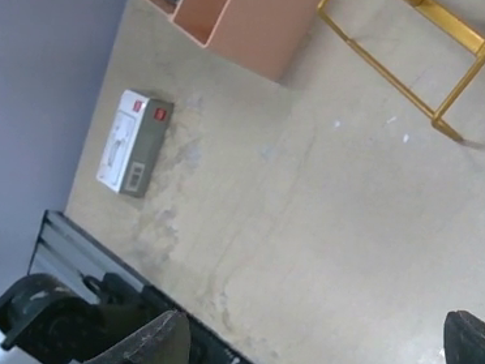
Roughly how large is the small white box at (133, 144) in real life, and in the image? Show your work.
Physical size ~ 10.8 cm
Edge pixels: (117, 192), (149, 98)
Apparent size = sqrt((149 - 117)**2 + (192 - 98)**2) = 99 px
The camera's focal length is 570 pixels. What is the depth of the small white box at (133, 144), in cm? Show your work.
Depth = focal length * physical size / apparent size = 570 * 10.8 / 99 = 62.2 cm
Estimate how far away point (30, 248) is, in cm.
78.8
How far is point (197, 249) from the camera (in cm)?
58.4
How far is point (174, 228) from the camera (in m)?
0.611
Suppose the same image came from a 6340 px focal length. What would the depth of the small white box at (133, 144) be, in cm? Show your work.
Depth = focal length * physical size / apparent size = 6340 * 10.8 / 99 = 691.6 cm
